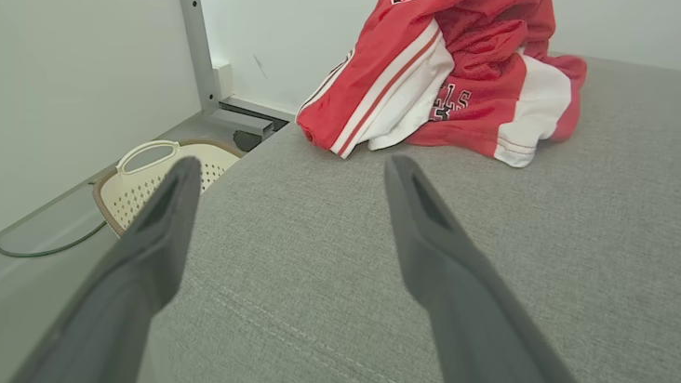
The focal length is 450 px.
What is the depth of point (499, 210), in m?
0.306
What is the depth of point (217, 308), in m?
0.309
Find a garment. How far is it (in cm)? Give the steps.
Location: (454, 70)
Edge pixels: (345, 59), (586, 73)
Apparent size = √((586 − 345)² + (73 − 59)²) = 241 px
Physical size ≈ 22.6 cm
Distance from the camera = focal length × physical size ÷ apparent size = 450 × 22.6 ÷ 241 = 42.2 cm
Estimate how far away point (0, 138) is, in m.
0.716
